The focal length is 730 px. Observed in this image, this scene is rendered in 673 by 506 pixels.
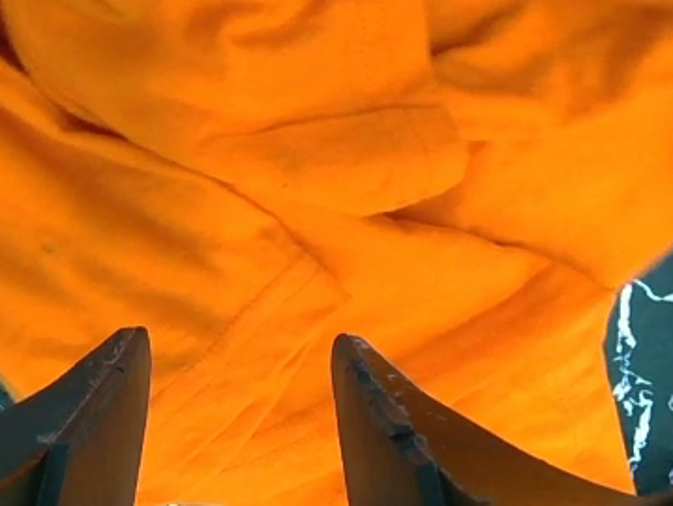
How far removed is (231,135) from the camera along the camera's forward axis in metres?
0.183

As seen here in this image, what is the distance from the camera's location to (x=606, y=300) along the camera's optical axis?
0.874 ft

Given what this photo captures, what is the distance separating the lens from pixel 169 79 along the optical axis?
17.1 cm

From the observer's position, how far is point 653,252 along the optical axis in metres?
0.269

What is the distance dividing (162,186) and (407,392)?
0.352 ft

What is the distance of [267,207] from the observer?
0.204 metres

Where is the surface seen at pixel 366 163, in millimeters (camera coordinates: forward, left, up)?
(196, -7, 23)

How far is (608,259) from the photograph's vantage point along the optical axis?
263mm

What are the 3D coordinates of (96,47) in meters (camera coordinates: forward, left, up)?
(0.166, 0.056, 0.048)

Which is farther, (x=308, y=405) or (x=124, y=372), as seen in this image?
(x=308, y=405)

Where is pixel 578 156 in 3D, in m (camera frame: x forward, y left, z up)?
(0.240, -0.075, 0.030)

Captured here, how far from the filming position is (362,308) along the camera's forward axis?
0.226 m

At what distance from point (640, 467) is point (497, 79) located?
0.598 ft

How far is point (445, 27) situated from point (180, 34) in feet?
0.273

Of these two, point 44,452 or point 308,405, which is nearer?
point 44,452

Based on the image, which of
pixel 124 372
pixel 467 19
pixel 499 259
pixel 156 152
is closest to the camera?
pixel 124 372

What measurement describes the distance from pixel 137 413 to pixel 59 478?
5.7 cm

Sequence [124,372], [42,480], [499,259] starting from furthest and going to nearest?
[499,259] > [124,372] > [42,480]

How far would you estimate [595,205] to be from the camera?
9.92 inches

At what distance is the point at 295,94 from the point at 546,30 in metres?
0.086

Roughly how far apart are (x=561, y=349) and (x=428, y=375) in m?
0.057

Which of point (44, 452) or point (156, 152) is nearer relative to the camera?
point (44, 452)

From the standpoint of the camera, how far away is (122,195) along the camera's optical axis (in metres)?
0.192
